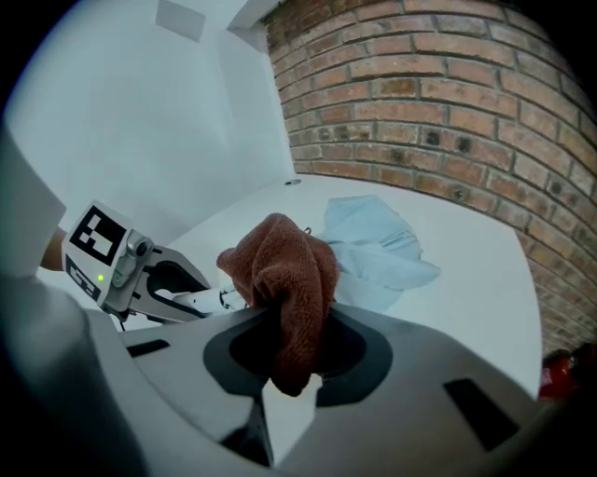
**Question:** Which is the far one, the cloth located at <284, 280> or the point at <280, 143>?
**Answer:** It would be the point at <280, 143>.

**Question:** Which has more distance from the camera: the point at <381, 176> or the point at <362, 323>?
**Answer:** Looks like the point at <381, 176>.

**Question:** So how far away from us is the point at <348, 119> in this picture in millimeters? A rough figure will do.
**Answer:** Roughly 342mm from the viewpoint.

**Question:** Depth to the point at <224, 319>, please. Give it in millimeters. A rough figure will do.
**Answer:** It's about 70mm away.

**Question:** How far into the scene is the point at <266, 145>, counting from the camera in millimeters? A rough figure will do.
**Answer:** Estimated at 504mm.

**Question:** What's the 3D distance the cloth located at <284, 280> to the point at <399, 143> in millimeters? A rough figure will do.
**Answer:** I get 435mm.

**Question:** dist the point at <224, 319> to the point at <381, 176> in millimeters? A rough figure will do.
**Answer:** Roughly 483mm.

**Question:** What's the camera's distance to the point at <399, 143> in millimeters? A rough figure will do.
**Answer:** The point at <399, 143> sits about 291mm away.

